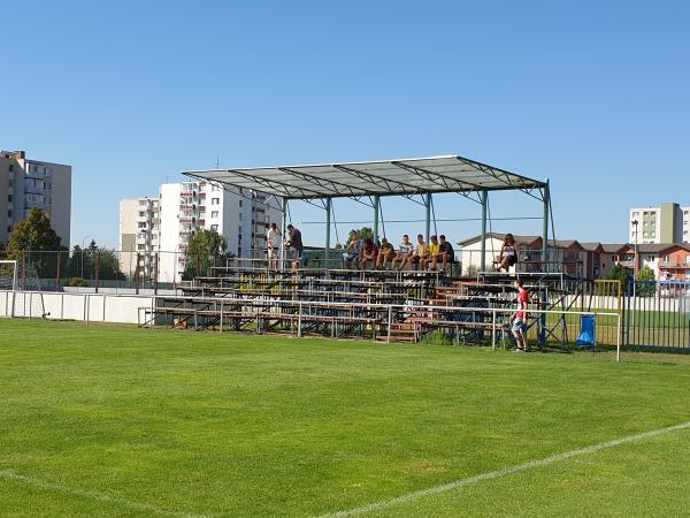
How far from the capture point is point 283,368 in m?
16.4

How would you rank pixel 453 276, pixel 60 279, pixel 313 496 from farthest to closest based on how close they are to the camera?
1. pixel 60 279
2. pixel 453 276
3. pixel 313 496

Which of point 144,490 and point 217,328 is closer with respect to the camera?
point 144,490

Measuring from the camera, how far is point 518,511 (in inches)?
252

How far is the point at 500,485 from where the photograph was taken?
284 inches

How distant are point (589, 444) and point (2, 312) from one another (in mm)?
32345

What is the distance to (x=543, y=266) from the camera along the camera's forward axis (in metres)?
29.8

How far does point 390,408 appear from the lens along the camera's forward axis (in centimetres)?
1141

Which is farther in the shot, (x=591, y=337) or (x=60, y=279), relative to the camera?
(x=60, y=279)

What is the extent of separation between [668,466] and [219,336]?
19285mm

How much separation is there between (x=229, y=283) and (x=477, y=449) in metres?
27.8

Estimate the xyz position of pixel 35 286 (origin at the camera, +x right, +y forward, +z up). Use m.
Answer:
(-15.41, 44.19, -1.34)

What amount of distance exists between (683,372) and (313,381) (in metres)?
8.23

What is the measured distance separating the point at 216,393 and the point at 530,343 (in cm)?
1699

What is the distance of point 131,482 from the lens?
7008mm

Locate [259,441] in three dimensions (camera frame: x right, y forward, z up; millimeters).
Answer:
(-854, 8859, -1818)

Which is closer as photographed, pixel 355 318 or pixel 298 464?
pixel 298 464

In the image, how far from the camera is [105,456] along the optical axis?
7.99 m

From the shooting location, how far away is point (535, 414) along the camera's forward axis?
1112 cm

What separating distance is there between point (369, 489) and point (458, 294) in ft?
75.6

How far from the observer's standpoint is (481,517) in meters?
6.23

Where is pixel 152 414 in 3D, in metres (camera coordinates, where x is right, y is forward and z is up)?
(-2.24, 10.34, -1.81)

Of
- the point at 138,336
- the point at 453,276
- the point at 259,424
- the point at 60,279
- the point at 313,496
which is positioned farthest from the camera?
the point at 60,279
